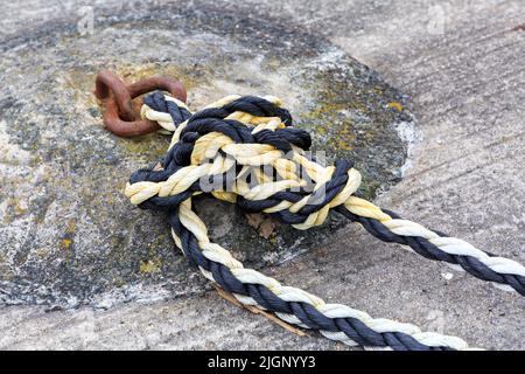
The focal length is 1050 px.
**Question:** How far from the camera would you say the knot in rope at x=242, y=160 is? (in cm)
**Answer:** 109.7 cm

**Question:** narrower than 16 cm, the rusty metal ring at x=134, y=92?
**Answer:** Yes

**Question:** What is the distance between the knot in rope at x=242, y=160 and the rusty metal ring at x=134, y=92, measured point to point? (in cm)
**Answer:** 24.1 cm

